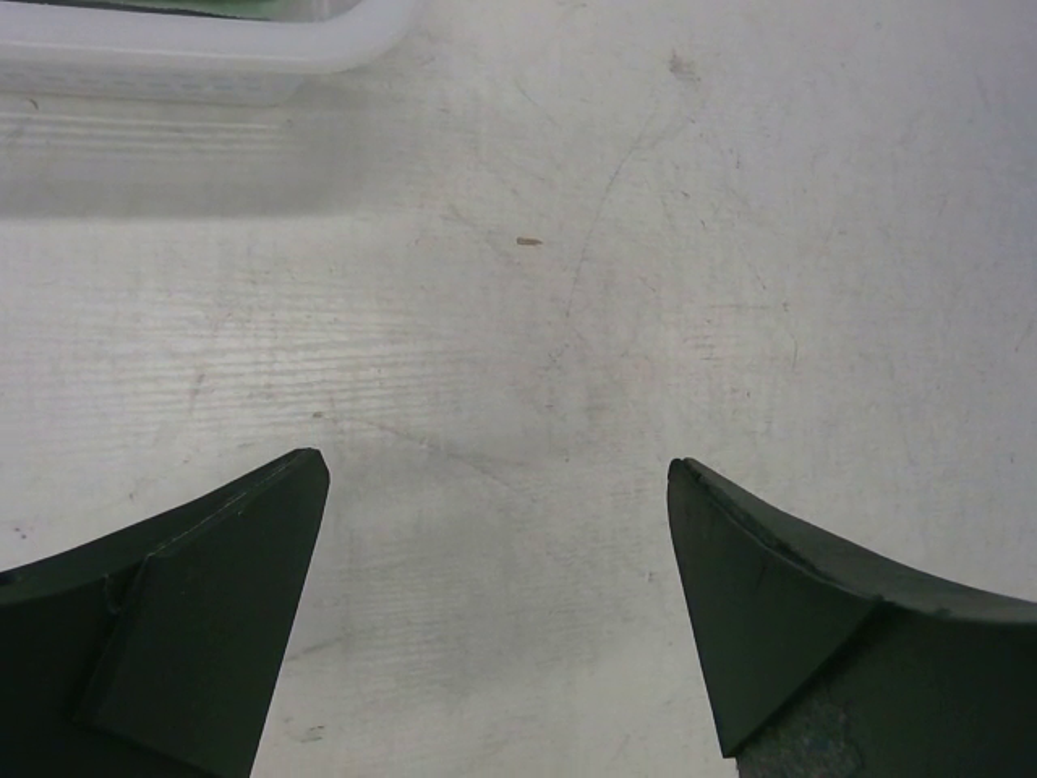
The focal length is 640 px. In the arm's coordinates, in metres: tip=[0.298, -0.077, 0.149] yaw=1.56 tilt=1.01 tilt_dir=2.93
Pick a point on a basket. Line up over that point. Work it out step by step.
Basket: pixel (102, 52)
Where the gripper would land: (411, 462)
Error right in the image ≈ -0.096 m
Error up in the image ≈ 0.104 m
Image right, in the arm's axes = (cos(yaw), sin(yaw)) = (cos(1.56), sin(1.56)) = (0.011, 1.000)
Image up, in the arm's axes = (-sin(yaw), cos(yaw)) = (-1.000, 0.011)
Move = error right · image right + error up · image up = -0.096 · (0.011, 1.000) + 0.104 · (-1.000, 0.011) = (-0.105, -0.095) m
Target = tip + move = (0.298, -0.077) + (-0.105, -0.095) = (0.193, -0.172) m
Distance to move = √((-0.105)² + (-0.095)²) = 0.142 m
Already lined up (within 0.02 m)? 0.142 ≥ 0.02, so no
